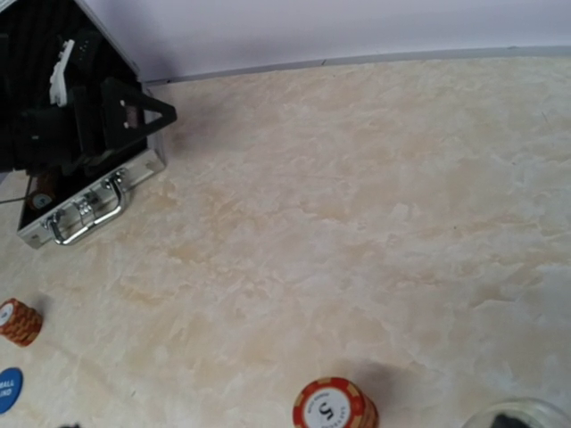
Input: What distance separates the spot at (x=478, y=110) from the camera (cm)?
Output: 37.7
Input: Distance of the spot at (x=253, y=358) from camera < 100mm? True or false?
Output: False
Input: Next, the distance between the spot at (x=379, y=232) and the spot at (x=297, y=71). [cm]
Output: 28.0
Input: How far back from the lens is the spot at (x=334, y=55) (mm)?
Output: 559
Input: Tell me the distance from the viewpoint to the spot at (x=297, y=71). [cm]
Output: 53.9
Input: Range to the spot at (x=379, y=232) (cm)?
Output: 33.9
